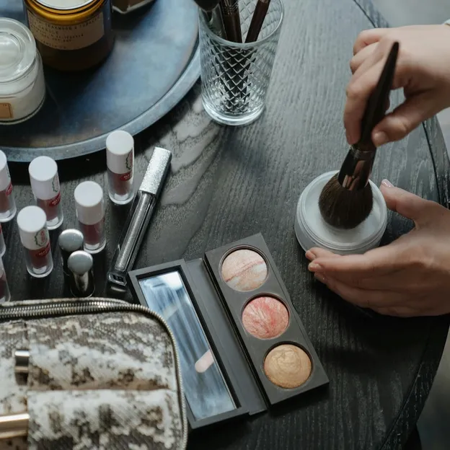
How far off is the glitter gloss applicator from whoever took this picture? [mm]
879 mm

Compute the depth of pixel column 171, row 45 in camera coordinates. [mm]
962 mm

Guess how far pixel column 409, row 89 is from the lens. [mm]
842 mm

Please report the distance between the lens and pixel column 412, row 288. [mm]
846 mm

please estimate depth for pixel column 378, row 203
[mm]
884 mm

